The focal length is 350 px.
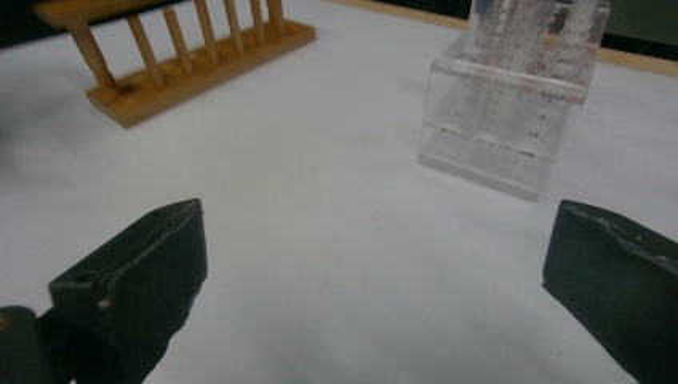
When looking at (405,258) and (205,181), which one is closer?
(405,258)

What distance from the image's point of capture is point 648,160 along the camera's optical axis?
240mm

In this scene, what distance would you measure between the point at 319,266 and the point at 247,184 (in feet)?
0.278

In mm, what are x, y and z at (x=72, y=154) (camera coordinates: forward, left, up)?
(269, 207, 29)

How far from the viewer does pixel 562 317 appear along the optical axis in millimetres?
161

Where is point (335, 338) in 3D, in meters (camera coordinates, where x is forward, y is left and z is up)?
(0.158, 0.002, -0.067)

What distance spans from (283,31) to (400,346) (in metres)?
0.351

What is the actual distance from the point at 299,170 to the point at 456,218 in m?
0.110

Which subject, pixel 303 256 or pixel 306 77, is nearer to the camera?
pixel 303 256

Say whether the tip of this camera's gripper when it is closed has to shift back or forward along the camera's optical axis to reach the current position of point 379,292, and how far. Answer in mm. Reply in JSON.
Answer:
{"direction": "forward", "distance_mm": 62}

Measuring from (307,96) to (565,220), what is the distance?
273 millimetres

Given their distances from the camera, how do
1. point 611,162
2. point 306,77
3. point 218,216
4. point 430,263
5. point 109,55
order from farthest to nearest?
point 109,55 > point 306,77 > point 611,162 > point 218,216 > point 430,263

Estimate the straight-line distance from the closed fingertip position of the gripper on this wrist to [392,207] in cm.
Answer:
10.8

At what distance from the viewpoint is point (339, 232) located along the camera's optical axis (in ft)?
0.668

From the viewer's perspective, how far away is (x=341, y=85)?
335 mm

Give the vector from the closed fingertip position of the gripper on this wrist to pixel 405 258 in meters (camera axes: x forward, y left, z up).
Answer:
(0.077, -0.027, -0.030)

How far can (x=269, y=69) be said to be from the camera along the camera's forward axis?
368 mm

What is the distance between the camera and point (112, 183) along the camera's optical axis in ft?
0.793

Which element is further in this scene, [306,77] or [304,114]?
[306,77]

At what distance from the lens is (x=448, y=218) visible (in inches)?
8.21

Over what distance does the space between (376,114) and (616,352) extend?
248 millimetres

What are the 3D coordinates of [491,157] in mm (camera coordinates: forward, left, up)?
(213, -94, 21)

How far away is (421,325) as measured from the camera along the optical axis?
6.34 inches

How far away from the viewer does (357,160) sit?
25.2cm

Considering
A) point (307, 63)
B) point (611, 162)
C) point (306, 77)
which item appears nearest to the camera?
point (611, 162)

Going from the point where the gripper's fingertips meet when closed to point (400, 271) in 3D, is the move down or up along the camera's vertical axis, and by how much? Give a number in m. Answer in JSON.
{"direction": "down", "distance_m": 0.035}
